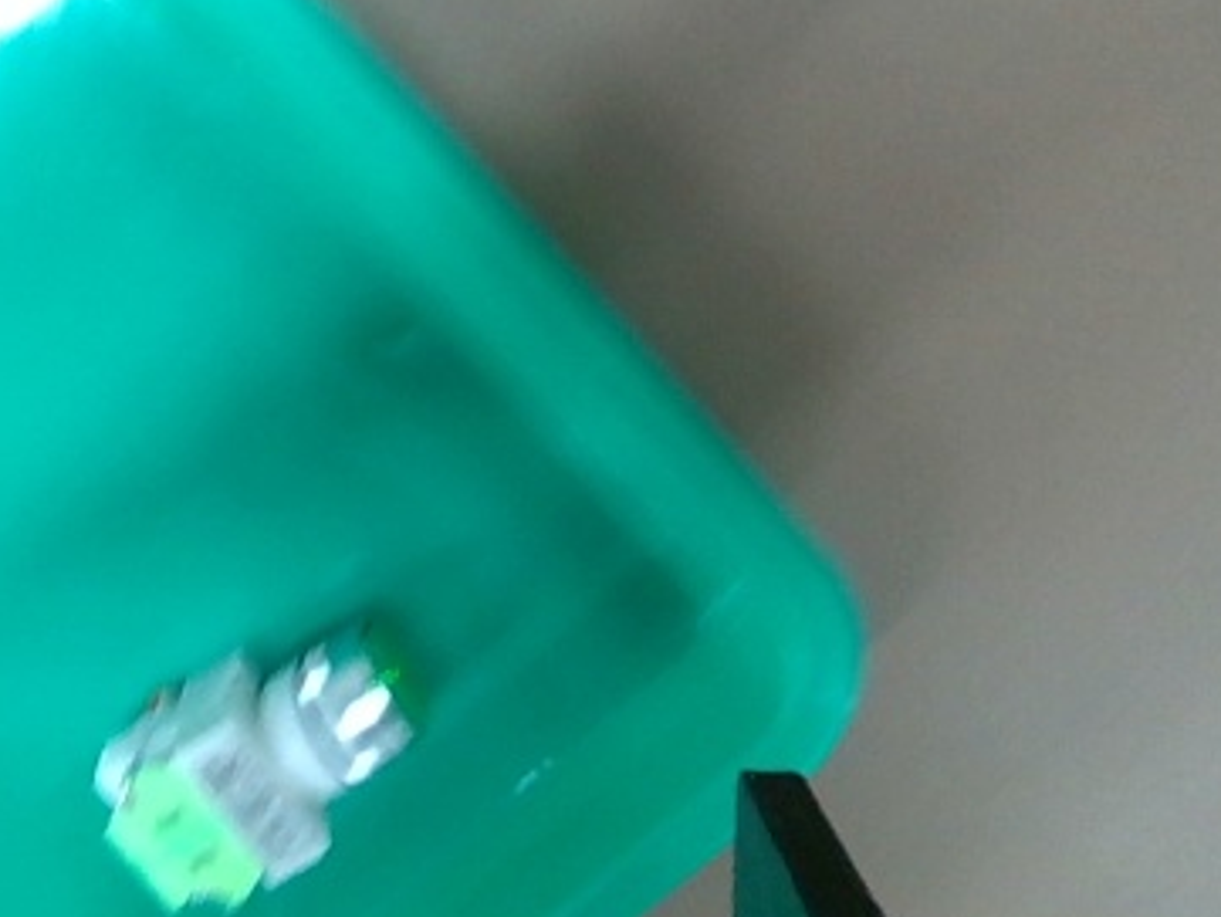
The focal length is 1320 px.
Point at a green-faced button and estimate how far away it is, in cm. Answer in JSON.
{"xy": [251, 759], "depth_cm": 26.2}
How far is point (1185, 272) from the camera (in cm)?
27.8
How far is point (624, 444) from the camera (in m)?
0.248
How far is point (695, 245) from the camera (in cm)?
26.6
